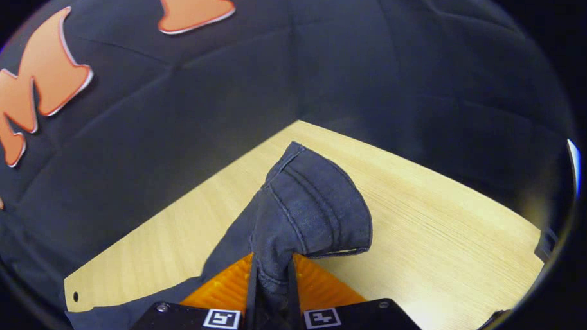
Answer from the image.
[request] What depth would a depth sensor at the camera report for pixel (377, 214)? Use centimetres.
[reply] approximately 29.7 cm
[request] how far behind pixel (279, 22), depth-wise, is pixel (422, 79)? Use centimetres.
[reply] approximately 10.6 cm
[request] please estimate depth for pixel (417, 103)
Use centimetres.
[reply] approximately 54.3 cm
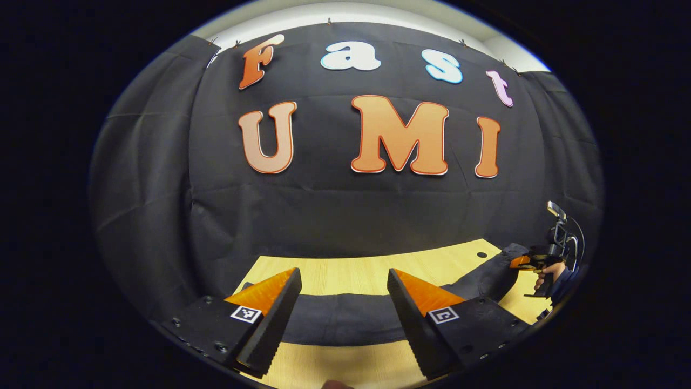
[request] What depth would a depth sensor at the camera report for pixel (412, 259)? Use centimetres.
[reply] approximately 65.8 cm
[request] how far behind pixel (406, 99), depth-wise, is pixel (392, 236)? Use centimetres.
[reply] approximately 17.8 cm
[request] please estimate depth for pixel (407, 98)
Use centimetres.
[reply] approximately 49.3 cm
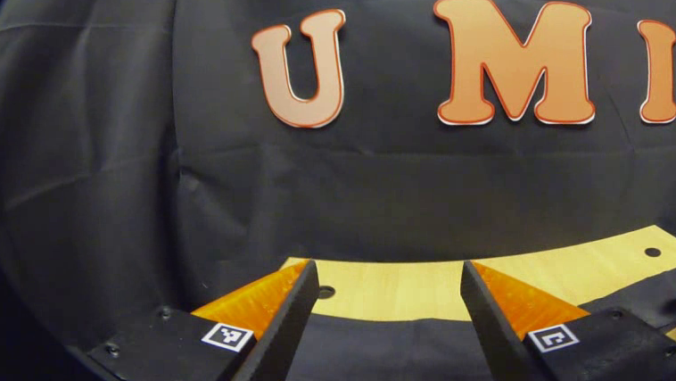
[request] What depth would a depth sensor at the camera report for pixel (414, 200)? Use centimetres.
[reply] approximately 64.9 cm
[request] please estimate depth for pixel (254, 14)
Use centimetres.
[reply] approximately 61.2 cm
